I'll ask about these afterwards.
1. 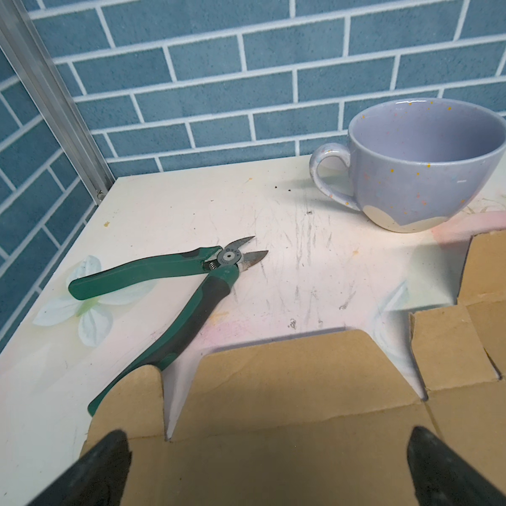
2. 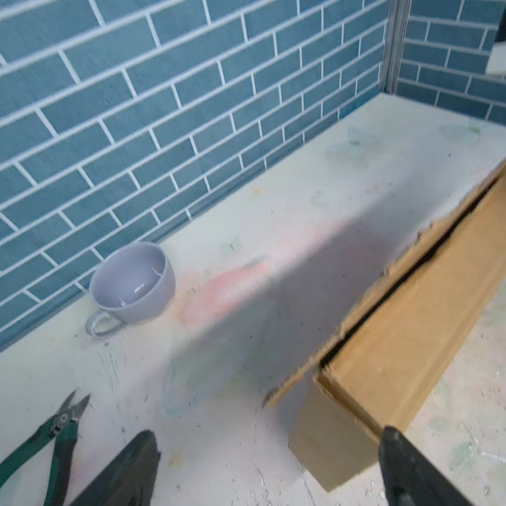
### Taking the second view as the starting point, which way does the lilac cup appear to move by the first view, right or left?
Right.

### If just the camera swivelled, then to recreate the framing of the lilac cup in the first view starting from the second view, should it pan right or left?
Left.

